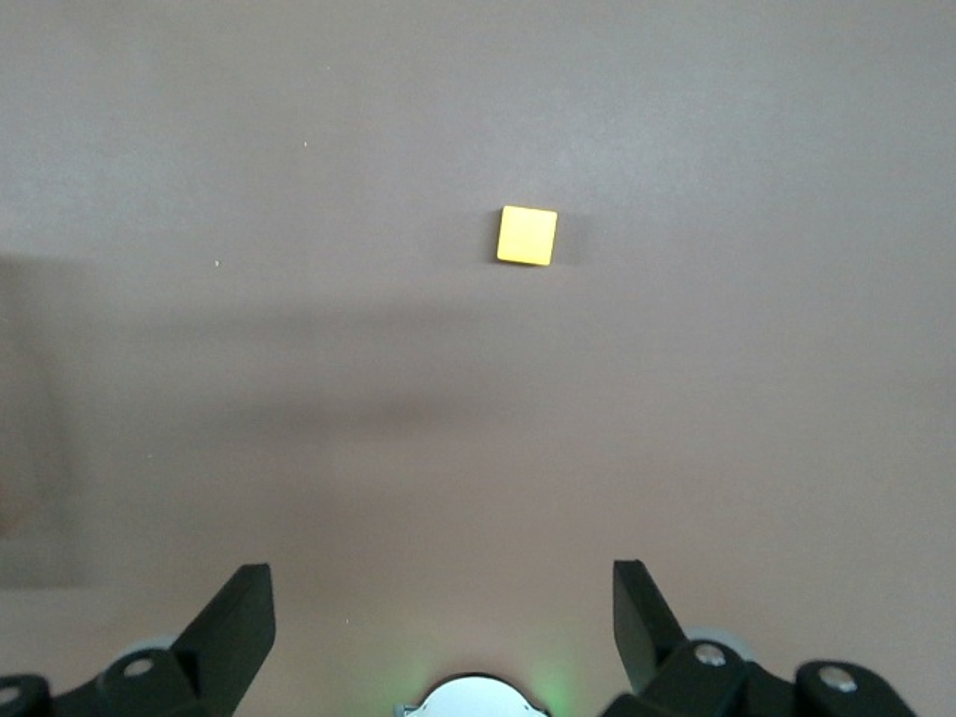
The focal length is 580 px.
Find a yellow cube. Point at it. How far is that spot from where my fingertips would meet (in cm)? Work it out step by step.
Where the fingertips would meet: pixel (443, 571), depth ≈ 16.4 cm
Yellow cube: pixel (526, 239), depth ≈ 54.6 cm
Forward = object depth − fingertip depth = 54.6 − 16.4 = 38.2 cm
Right of the fingertips ≈ 5.3 cm
Down from the fingertips ≈ -17.4 cm
Total distance = √(forward² + right² + down²) = √(38.2² + 5.3² + (-17.4)²) = 42.3 cm
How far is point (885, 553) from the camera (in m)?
0.657
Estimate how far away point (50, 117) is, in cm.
56.7
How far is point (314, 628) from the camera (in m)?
0.701
